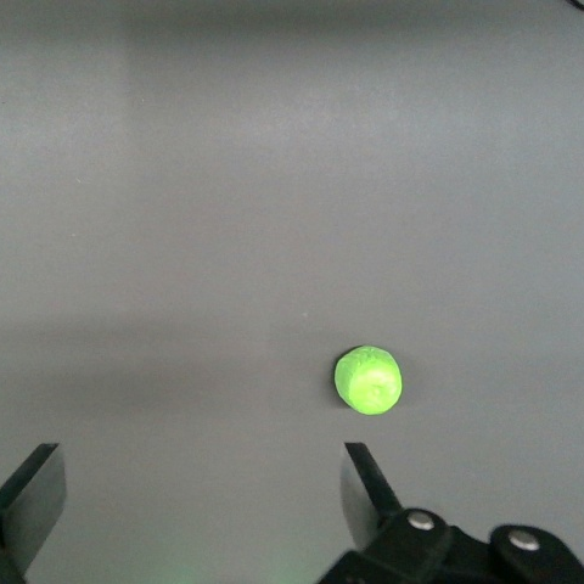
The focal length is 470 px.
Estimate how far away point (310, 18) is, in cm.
49.8
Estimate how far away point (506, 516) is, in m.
0.620
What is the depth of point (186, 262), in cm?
55.6
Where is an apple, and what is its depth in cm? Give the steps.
Location: (368, 378)
Endpoints: (333, 380), (402, 380)
Span in the image = 402 - 333 = 69 px
Physical span ~ 7.6 cm
Distance from the camera = focal length * physical span / span in the image = 470 * 7.6 / 69 = 51.8 cm
